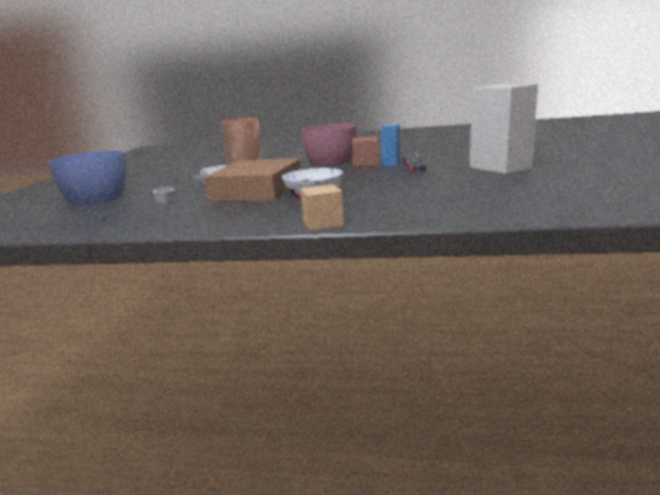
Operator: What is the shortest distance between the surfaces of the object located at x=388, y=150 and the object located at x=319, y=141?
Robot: 0.073 metres.
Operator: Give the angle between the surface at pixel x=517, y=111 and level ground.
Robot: 90 degrees.
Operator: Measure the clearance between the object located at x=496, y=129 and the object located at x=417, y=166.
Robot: 0.071 metres.
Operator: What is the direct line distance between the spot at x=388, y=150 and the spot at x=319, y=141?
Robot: 0.130 metres.
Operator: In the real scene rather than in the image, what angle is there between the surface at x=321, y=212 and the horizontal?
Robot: 90 degrees.
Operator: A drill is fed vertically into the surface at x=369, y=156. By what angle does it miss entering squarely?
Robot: 90 degrees.
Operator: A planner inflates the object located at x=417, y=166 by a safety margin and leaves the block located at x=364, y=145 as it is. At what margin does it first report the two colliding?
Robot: 0.043 metres.
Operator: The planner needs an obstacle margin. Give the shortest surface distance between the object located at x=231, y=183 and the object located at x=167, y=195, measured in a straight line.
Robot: 0.059 metres.
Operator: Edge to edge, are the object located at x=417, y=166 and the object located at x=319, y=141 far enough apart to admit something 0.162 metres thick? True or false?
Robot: False.
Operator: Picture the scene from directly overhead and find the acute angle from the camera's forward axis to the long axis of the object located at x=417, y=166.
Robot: 2 degrees.
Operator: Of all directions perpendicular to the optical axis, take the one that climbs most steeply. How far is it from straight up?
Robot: 18 degrees.
